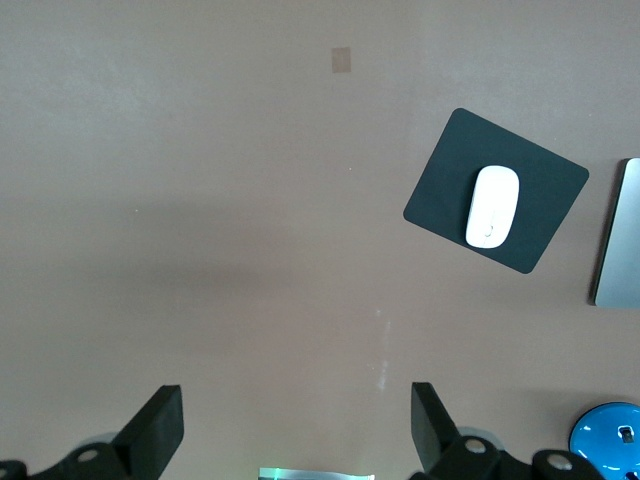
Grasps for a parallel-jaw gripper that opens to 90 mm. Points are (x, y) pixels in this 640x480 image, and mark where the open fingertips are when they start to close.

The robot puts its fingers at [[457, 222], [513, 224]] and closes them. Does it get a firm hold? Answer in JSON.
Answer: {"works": true}

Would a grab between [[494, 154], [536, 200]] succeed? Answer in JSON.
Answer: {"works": false, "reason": "slips"}

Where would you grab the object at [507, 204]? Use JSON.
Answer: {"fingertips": [[454, 209], [519, 213]]}

